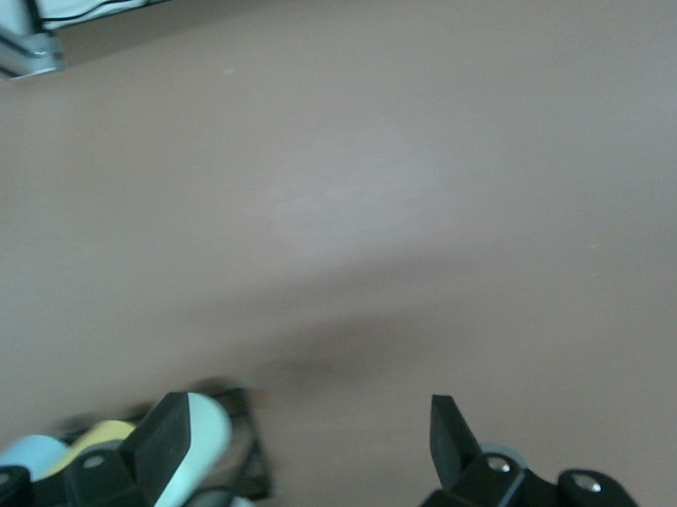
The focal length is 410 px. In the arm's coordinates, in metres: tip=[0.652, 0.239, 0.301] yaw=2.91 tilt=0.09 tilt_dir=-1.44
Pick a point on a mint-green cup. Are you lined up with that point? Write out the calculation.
Mint-green cup: pixel (206, 433)
Spot straight below the gripper: (338, 299)
Error right in the picture: about -0.119 m
Error up in the picture: about -0.107 m
Picture right, in the arm's axes = (cos(yaw), sin(yaw)) = (cos(2.91), sin(2.91)) = (-0.973, 0.230)
Picture up, in the arm's axes = (-sin(yaw), cos(yaw)) = (-0.230, -0.973)
Move = error right * picture right + error up * picture up = -0.119 * (-0.973, 0.230) + (-0.107) * (-0.230, -0.973) = (0.140, 0.077) m
New position = tip + move = (0.652, 0.239) + (0.140, 0.077) = (0.792, 0.316) m
Distance to move = sqrt(0.140^2 + 0.077^2) = 0.160 m
Lined up (within 0.02 m)? 0.160 >= 0.02, so no
